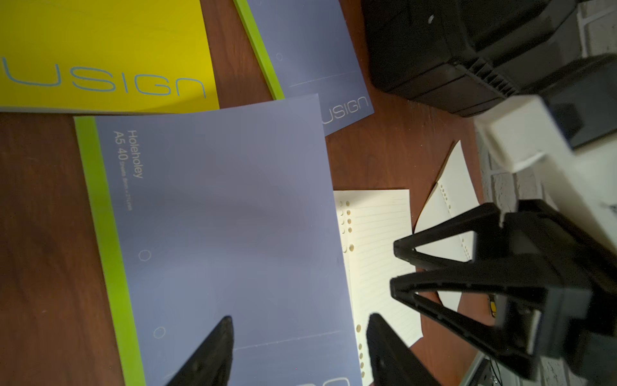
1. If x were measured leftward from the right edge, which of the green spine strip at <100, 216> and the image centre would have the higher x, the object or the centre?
the object
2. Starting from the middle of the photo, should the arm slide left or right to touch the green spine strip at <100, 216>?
left
